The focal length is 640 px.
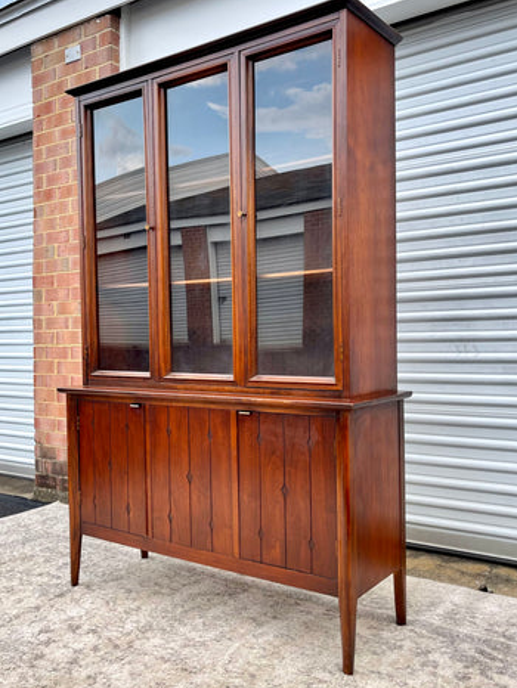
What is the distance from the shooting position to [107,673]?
204 centimetres

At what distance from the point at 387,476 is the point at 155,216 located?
1.40 m

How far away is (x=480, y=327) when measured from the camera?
308 centimetres

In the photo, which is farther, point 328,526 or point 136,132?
point 136,132

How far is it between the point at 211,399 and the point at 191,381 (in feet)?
0.57

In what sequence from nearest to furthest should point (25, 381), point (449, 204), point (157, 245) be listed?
point (157, 245) → point (449, 204) → point (25, 381)

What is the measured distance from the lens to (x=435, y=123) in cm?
323

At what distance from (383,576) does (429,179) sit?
78.0 inches

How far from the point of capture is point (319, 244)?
2.21 m

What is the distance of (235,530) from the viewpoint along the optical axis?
7.78 feet

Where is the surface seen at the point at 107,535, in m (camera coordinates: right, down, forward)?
(-0.66, 0.84, 2.79)

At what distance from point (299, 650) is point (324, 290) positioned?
1240mm

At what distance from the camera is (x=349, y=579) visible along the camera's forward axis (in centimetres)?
206

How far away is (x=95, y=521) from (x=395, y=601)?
1.33 meters

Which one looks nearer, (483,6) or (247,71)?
(247,71)

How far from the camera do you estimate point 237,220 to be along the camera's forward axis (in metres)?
2.38

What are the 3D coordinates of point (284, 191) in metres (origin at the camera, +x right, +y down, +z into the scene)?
(0.09, -0.55, 2.31)

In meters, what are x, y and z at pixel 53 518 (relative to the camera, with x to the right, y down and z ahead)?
(-1.25, 1.07, 3.90)

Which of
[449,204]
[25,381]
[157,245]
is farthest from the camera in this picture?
[25,381]

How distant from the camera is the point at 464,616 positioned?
95.7 inches

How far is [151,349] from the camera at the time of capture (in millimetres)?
2668

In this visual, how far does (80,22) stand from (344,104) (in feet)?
9.50

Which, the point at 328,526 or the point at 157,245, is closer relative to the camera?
the point at 328,526
